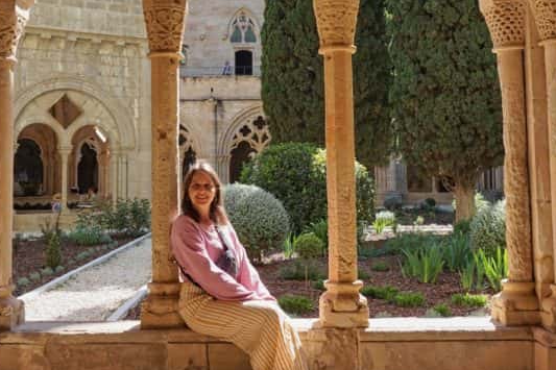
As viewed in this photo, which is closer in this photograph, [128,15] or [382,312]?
[382,312]

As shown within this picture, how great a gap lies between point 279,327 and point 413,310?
278cm

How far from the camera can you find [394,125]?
43.6 ft

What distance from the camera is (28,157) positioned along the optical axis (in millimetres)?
23696

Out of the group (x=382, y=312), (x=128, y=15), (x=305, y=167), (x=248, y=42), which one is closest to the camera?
(x=382, y=312)

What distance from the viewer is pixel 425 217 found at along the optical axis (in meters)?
16.9

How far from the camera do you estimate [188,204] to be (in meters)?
3.45

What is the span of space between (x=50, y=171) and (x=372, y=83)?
11.8m

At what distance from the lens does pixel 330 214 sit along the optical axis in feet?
12.1

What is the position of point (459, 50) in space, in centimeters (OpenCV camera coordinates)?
(269, -201, 1044)

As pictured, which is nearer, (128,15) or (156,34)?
(156,34)

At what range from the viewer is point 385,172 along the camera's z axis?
21.9 m

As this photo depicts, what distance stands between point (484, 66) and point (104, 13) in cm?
765

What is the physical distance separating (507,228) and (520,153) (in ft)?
1.32

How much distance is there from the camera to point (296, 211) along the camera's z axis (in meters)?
9.07

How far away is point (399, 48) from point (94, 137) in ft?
39.1

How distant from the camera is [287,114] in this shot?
14215 millimetres

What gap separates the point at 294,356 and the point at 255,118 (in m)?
17.5

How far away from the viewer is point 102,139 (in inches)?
760

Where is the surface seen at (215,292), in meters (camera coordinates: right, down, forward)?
(-0.30, 0.50, 3.28)

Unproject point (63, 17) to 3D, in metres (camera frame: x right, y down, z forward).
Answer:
(-4.25, -3.32, 13.33)

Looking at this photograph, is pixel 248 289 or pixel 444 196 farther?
pixel 444 196

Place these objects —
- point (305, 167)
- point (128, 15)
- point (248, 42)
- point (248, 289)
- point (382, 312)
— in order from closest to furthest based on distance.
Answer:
1. point (248, 289)
2. point (382, 312)
3. point (305, 167)
4. point (128, 15)
5. point (248, 42)
